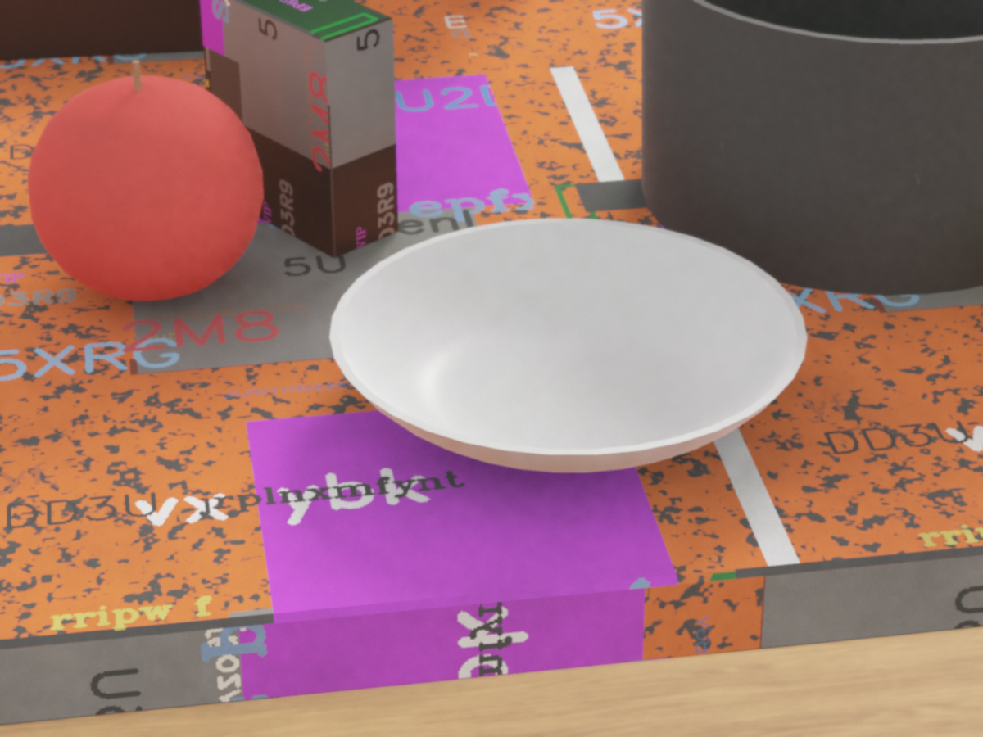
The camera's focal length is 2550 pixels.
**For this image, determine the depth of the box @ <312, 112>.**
approx. 88.1cm

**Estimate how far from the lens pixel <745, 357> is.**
approx. 81.9cm

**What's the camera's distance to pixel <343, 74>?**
approx. 87.3cm

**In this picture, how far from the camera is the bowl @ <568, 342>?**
approx. 84.5cm

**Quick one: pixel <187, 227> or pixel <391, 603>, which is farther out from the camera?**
pixel <187, 227>

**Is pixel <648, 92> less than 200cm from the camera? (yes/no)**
yes

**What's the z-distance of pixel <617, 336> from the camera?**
approx. 84.8cm

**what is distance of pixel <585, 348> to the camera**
approx. 84.1cm

